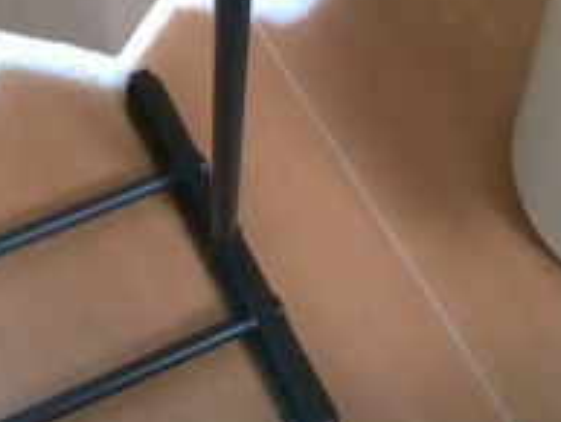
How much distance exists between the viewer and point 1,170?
0.92m

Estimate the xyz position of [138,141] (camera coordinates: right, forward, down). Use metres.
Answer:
(-0.141, 0.948, -0.070)

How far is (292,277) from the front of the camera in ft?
2.92

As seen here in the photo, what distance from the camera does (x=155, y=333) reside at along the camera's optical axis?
0.85 m

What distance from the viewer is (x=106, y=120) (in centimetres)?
95.7

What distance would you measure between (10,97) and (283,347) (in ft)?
1.27

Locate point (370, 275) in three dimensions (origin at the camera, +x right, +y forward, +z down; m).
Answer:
(0.085, 0.896, 0.059)

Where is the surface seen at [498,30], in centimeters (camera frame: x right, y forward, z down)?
(23.8, 105.1, -19.8)

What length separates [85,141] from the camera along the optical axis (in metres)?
0.94

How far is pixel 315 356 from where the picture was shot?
85.2cm

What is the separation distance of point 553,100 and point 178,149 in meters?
0.35

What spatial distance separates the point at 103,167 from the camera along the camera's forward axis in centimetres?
93.1

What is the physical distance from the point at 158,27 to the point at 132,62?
5.1 cm

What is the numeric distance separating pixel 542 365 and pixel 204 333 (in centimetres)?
30.7

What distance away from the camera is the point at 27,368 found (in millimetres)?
824

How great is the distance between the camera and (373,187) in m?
0.94
